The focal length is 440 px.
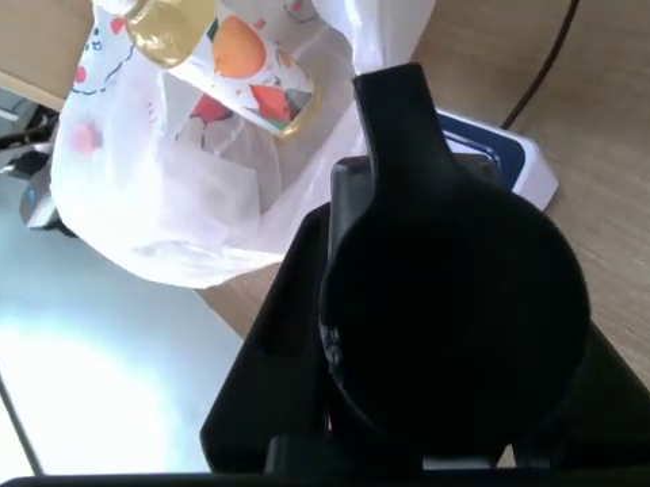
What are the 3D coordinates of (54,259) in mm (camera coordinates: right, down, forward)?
(-1199, 69, 2077)

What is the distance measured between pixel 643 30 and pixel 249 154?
31.3 centimetres

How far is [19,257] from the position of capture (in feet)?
7.42

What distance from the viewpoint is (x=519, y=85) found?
0.29 meters

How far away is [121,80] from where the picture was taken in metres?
0.33

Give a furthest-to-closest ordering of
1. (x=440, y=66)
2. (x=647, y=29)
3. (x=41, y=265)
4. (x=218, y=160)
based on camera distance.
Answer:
(x=41, y=265)
(x=218, y=160)
(x=440, y=66)
(x=647, y=29)

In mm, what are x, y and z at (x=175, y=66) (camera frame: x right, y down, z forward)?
(-98, -116, 299)

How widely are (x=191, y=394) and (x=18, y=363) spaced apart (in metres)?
1.09

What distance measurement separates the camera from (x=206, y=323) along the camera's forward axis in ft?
4.78

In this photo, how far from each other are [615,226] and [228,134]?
33.3 centimetres

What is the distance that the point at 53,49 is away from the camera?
63.8cm

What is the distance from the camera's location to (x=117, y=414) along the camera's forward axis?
5.208 feet

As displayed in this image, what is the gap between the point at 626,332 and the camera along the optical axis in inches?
8.91

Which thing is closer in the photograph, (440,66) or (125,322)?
(440,66)

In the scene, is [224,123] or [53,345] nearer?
[224,123]

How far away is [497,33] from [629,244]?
17.7 centimetres

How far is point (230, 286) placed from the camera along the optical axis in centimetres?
40.3

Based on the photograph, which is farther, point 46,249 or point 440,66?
point 46,249

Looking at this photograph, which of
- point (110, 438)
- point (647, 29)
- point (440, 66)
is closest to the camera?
point (647, 29)

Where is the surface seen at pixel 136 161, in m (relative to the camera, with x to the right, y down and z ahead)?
(-0.151, -0.066, 0.369)

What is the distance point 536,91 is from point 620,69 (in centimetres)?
5.0

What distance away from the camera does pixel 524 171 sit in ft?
0.69

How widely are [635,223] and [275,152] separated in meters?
0.28
